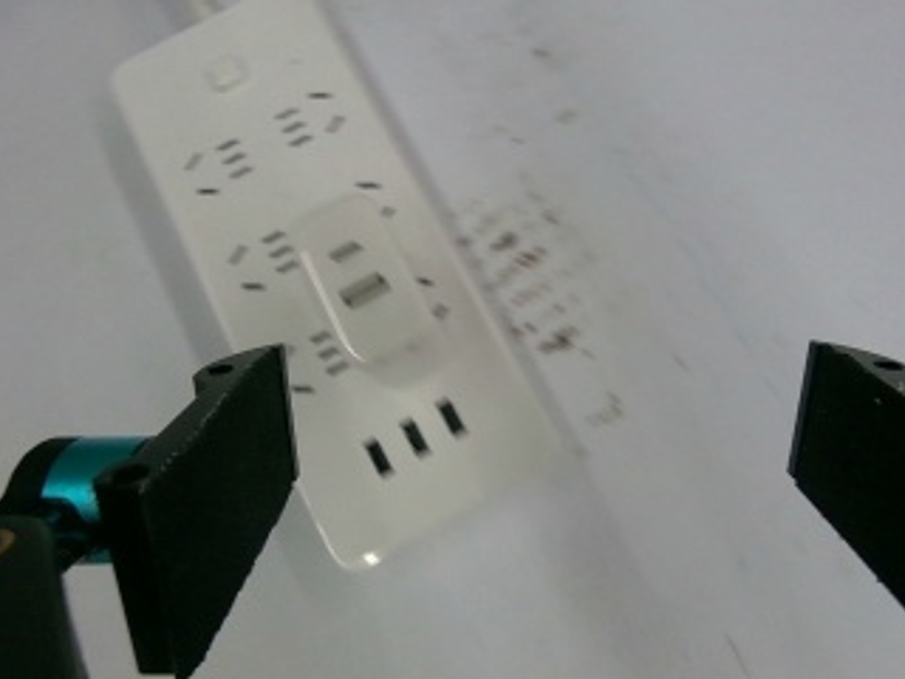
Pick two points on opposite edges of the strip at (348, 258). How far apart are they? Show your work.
True span ≈ 8.5 cm
Edges: (224, 329), (431, 212)
Apparent span = √((431 - 224)² + (329 - 212)²) = 238 px
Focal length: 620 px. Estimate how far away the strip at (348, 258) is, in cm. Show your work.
Depth = focal length · true span / apparent span = 620 · 8.5 / 238 = 22.1 cm
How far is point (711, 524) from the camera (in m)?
0.23
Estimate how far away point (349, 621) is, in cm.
22.5
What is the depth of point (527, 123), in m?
0.26
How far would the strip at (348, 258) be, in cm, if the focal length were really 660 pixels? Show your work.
Depth = focal length · true span / apparent span = 660 · 8.5 / 238 = 23.6 cm
